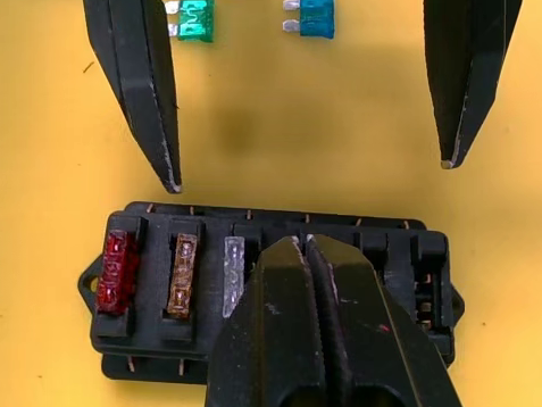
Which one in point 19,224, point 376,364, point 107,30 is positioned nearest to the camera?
point 376,364

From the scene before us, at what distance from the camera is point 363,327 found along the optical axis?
65 mm

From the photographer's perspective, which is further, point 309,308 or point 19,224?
point 19,224

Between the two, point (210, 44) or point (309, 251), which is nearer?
point (309, 251)

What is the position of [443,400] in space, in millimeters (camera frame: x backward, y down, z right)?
(-58, 26, 23)

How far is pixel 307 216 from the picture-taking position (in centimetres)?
13.4

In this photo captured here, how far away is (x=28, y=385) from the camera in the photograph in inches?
4.79

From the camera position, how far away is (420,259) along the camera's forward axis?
11.1 centimetres

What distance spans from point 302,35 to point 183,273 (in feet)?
0.33

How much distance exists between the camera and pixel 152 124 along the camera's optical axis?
0.11 m

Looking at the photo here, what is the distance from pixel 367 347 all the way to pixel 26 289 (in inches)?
4.30

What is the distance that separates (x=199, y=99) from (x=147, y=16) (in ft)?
0.17

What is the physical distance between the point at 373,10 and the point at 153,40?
0.10 metres

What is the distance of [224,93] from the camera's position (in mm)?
152

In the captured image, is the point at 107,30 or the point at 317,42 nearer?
the point at 107,30

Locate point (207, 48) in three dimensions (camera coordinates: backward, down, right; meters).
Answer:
(-0.157, -0.055, -0.023)

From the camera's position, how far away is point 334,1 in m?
0.17

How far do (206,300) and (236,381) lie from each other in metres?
0.05

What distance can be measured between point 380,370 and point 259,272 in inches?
1.11

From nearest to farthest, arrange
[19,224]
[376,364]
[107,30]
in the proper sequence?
[376,364] → [107,30] → [19,224]

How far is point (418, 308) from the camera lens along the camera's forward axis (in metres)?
0.11

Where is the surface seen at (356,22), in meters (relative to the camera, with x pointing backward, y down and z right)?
(-0.163, -0.066, 0.031)

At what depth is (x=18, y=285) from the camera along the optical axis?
12.9cm
